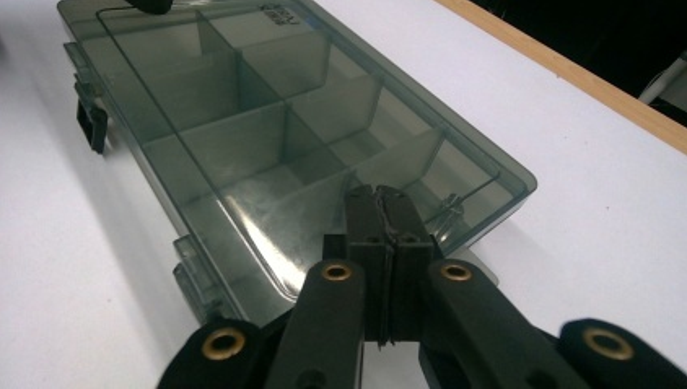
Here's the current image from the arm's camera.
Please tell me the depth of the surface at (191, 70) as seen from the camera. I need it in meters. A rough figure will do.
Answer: 0.18
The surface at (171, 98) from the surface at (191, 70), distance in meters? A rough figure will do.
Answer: 0.02
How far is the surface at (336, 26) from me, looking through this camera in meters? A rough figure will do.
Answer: 0.21
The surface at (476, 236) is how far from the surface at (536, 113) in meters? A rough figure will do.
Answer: 0.19
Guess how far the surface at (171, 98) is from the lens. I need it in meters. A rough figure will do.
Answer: 0.18
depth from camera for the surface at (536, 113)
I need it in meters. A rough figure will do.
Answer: 0.27
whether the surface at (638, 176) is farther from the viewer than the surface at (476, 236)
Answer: Yep.
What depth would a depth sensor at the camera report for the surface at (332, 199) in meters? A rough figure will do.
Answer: 0.13
